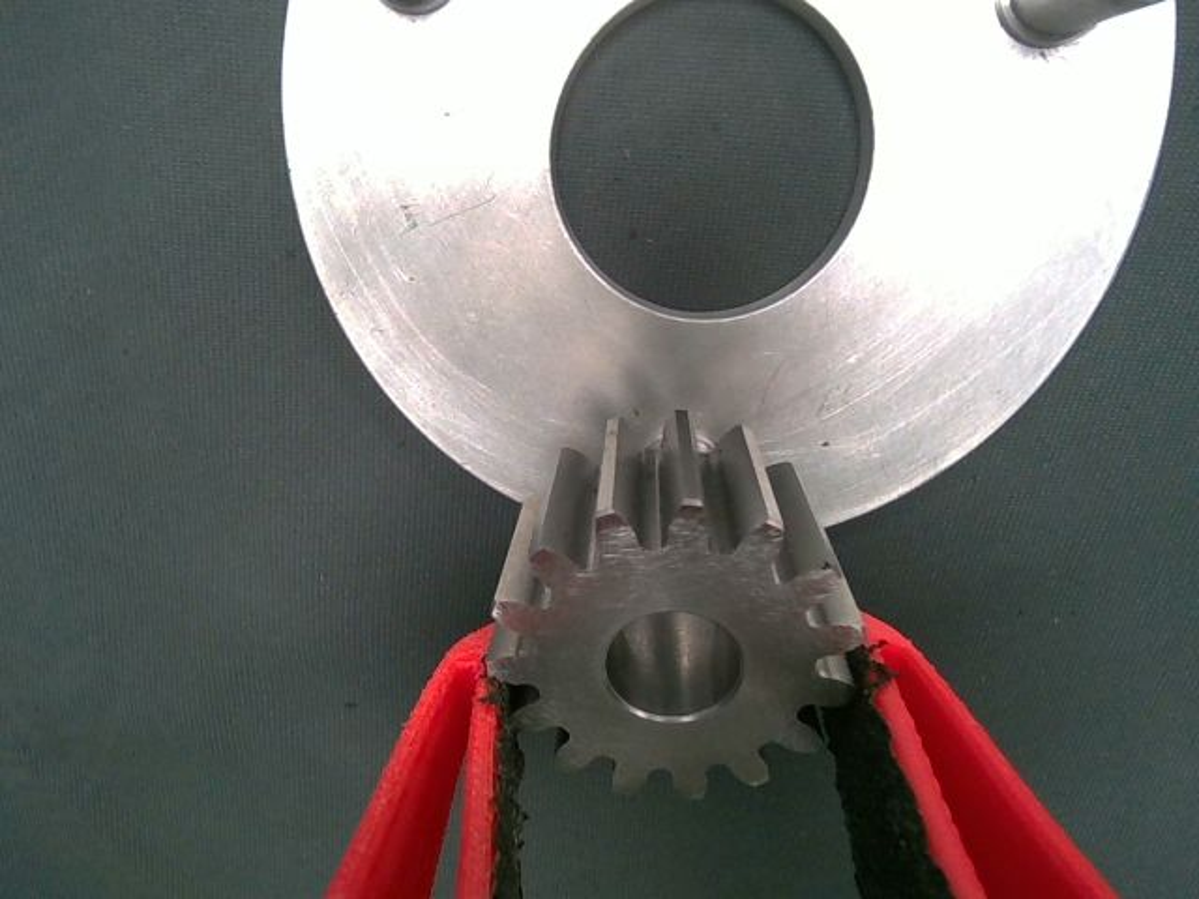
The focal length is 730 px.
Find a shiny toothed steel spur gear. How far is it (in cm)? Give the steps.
Pixel: (647, 598)
Edge pixels: (502, 574), (859, 640)
Apparent size = √((859 - 502)² + (640 - 574)²) = 363 px
Actual size ≈ 3.9 cm
Distance = focal length × actual size / apparent size = 730 × 3.9 / 363 = 7.8 cm
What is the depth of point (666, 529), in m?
0.07
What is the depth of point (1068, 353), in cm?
12.4
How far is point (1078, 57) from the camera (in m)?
0.10
